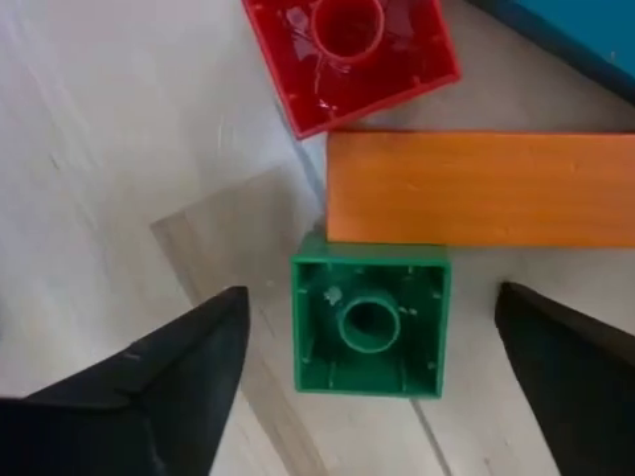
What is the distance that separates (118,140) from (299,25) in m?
0.057

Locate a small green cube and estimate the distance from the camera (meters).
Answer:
(369, 328), 0.093 meters

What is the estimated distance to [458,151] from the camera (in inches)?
3.33

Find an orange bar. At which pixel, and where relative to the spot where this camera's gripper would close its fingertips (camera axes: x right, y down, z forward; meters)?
(508, 188), offset (0.021, -0.028, -0.023)

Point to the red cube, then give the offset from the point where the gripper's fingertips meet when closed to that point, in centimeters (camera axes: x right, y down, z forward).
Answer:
(349, 52), offset (-1.2, -5.2, -3.0)

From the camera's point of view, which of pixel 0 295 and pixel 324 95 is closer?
pixel 324 95

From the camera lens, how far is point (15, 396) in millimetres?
135

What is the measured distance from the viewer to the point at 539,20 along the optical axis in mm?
80

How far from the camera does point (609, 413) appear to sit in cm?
6.7

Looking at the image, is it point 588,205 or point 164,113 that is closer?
point 588,205

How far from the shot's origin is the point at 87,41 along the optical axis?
10.4cm

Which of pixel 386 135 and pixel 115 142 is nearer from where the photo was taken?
pixel 386 135

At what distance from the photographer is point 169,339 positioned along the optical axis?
0.077m

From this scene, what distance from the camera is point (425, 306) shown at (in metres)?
0.091

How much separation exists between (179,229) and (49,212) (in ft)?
0.116

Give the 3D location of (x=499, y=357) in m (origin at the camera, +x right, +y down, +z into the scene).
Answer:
(0.048, 0.032, 0.111)

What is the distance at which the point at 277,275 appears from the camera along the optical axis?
113 millimetres

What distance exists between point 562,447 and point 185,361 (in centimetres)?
7.2

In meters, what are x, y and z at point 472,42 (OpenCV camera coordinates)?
(0.034, -0.043, 0.091)

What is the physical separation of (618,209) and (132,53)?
113mm
